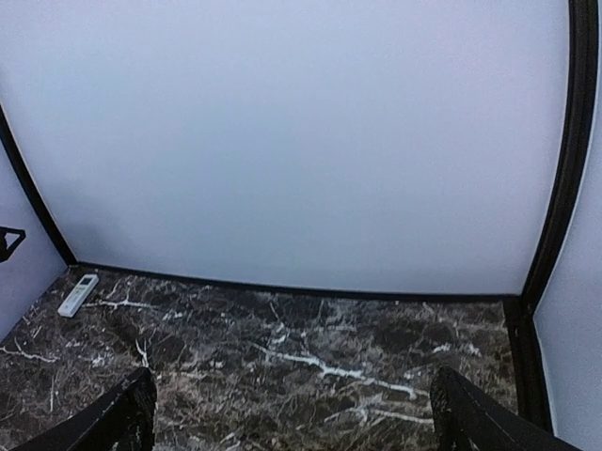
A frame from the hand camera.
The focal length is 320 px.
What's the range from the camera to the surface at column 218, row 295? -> Roughly 0.615 meters.
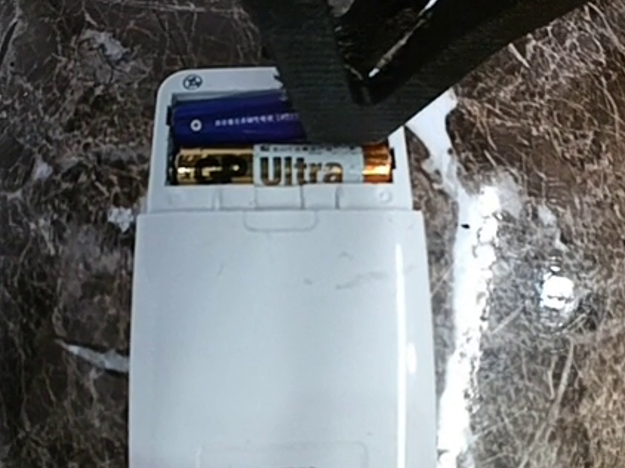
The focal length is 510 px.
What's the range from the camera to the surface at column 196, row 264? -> Roughly 0.089 meters.
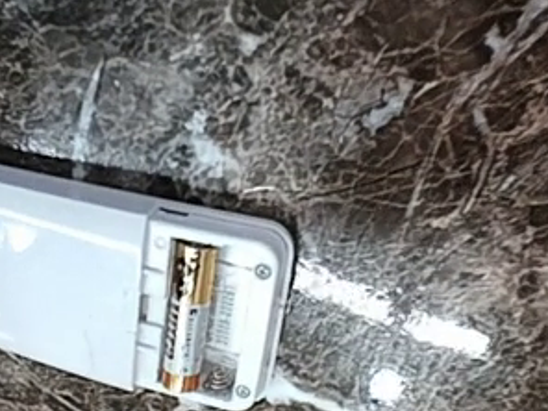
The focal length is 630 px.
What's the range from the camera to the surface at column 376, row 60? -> Roughly 0.149 meters.
